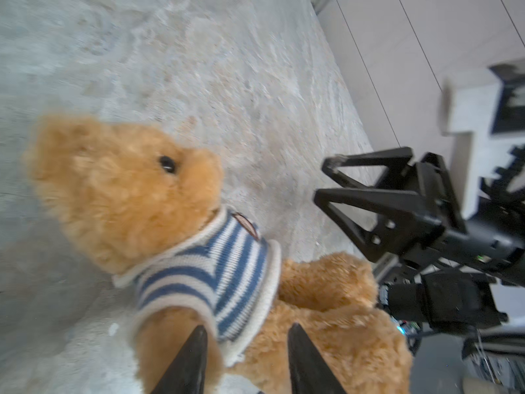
Operator: If one arm comes in from the left edge of the photo and another from the right, which arm is farther from the teddy bear, right or left? Answer in JSON.
Robot: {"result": "right"}
Operator: Is the strip of image to the left of the teddy bear wider than the strip to its right? Answer in JSON.
Robot: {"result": "no"}
